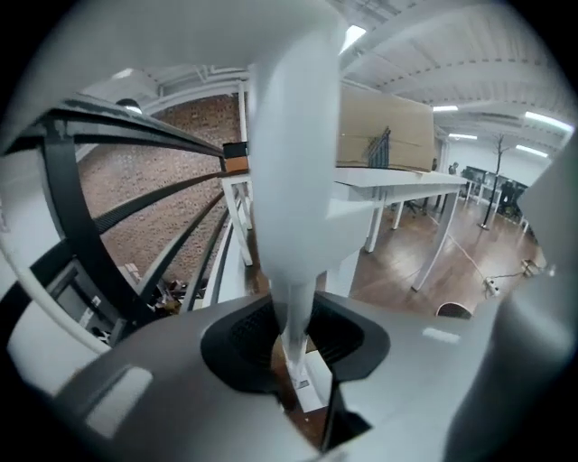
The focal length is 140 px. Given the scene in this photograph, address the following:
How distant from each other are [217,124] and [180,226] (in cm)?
237.1

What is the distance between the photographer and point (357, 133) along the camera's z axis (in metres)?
0.179

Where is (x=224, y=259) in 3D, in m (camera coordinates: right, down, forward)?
(-0.469, 0.215, 0.902)

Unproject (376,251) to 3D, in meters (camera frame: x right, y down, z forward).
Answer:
(0.817, 0.211, 1.167)

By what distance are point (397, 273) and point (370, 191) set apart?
1.104m

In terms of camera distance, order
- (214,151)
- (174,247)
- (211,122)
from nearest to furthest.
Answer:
(174,247), (214,151), (211,122)

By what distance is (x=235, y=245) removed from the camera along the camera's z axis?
1.179 m

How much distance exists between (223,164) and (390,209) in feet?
8.097

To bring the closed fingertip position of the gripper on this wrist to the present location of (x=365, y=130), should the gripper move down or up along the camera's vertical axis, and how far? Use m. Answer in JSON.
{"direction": "up", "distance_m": 0.213}

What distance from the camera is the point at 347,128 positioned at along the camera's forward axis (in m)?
0.178

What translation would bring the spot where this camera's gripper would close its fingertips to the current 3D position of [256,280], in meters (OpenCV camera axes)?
(-0.274, 0.341, 0.890)

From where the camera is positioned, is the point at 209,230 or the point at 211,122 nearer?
the point at 211,122

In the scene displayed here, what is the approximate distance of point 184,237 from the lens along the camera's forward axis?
16.96 inches

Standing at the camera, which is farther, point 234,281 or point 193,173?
point 193,173

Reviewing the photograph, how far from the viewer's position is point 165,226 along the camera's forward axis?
8.256 feet

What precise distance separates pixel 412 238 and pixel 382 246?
1.686 ft

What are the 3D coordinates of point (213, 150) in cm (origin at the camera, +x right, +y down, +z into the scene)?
(-57.1, -59.0, 85.3)

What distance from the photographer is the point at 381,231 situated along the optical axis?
4.735 ft

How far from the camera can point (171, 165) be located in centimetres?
208.5

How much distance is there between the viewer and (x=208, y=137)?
2134 millimetres

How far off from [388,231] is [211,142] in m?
3.329

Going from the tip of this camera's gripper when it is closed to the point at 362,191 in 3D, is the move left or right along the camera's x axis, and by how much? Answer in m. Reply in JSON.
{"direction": "right", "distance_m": 0.118}

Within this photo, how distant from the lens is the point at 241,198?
1595 millimetres

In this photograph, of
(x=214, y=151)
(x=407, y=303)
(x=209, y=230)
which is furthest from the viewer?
(x=209, y=230)

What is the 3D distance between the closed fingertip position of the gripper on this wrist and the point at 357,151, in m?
0.223

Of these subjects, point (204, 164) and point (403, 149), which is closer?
point (403, 149)

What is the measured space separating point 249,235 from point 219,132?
7.379ft
